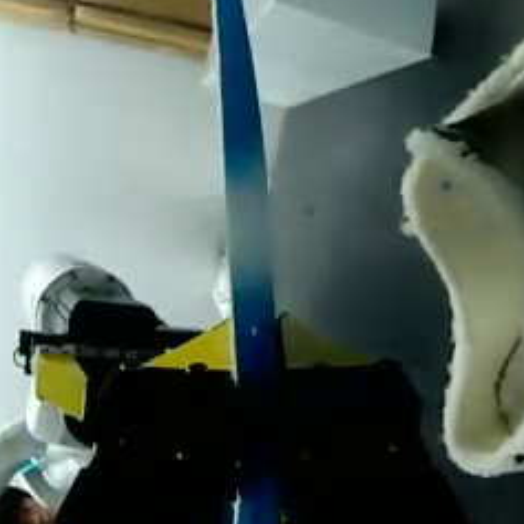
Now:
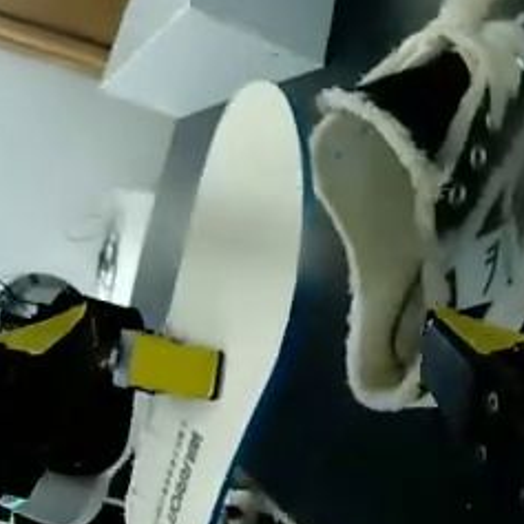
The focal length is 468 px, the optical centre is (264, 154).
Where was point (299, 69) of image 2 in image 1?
[406, 59]
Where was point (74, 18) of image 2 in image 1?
[174, 5]
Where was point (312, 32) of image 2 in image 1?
[417, 17]
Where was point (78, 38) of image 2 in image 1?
[181, 24]
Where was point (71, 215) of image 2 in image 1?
[185, 201]
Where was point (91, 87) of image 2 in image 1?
[194, 77]
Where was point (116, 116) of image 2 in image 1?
hidden
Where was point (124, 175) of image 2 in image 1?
hidden
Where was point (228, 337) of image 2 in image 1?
hidden
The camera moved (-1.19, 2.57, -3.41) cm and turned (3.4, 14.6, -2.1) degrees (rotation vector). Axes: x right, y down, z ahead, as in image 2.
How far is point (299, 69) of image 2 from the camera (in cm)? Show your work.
In image 1: (406, 59)
Lens distortion: too large to triangulate
Depth by eye ≈ 45.3 cm
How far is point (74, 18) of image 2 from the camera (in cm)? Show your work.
In image 1: (174, 5)
Lens distortion: too large to triangulate
Depth by eye ≈ 132.0 cm
